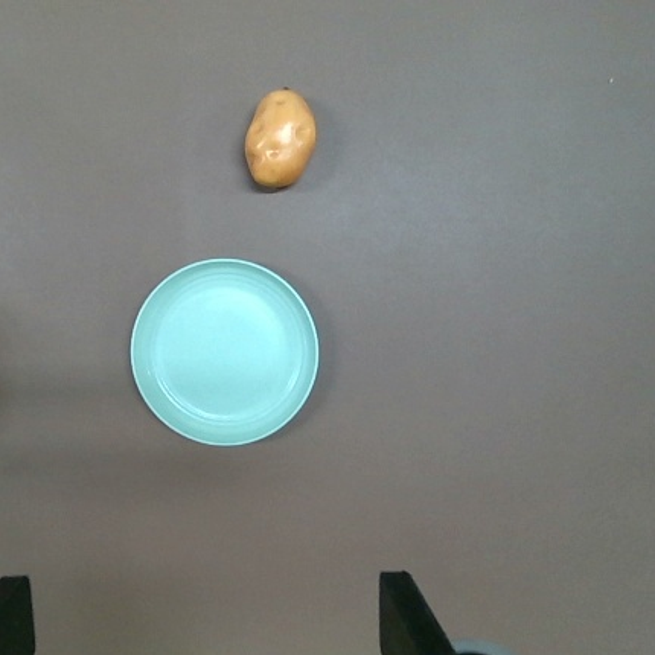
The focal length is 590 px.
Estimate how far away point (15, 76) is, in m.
0.615
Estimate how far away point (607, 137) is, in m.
0.592
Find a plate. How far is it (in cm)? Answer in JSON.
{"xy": [223, 341], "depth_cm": 63.0}
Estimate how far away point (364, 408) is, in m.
0.644
